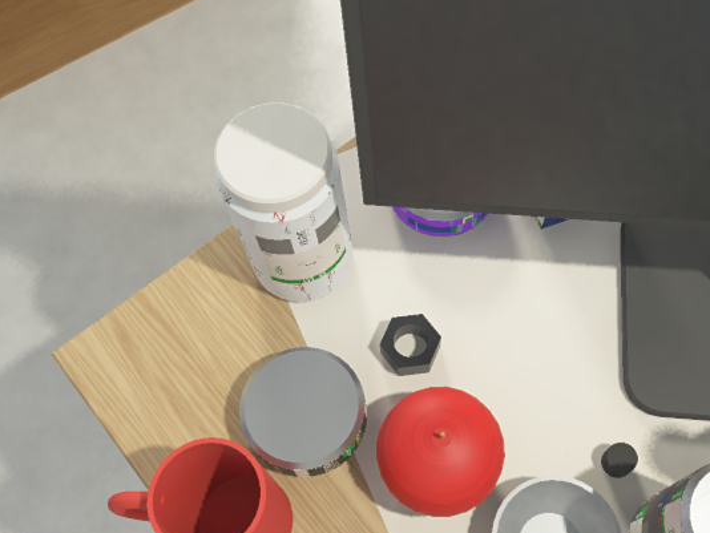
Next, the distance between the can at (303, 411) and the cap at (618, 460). 21.3 centimetres
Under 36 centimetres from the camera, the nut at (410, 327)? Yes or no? no
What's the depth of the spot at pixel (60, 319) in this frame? 142.6 centimetres
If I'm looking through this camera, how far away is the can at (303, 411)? 54.9 centimetres
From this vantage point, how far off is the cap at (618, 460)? 53.7 centimetres
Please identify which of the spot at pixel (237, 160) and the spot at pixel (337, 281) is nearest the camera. the spot at pixel (237, 160)
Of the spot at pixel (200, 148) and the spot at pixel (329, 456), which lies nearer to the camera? the spot at pixel (329, 456)
